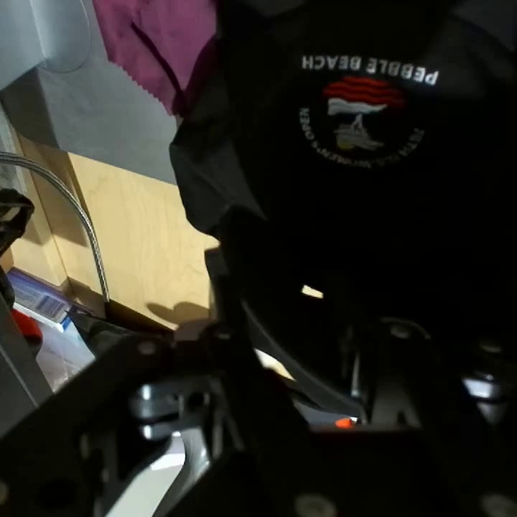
**Scanning the photo from its left edge to its right, does the centre come after or before the round logo seen at column 360, row 131?
(A) after
(B) before**
B

**Which side, right or left, should the arm veer to avoid clipping the maroon cloth seen at column 156, row 31?
(A) right
(B) left**
A

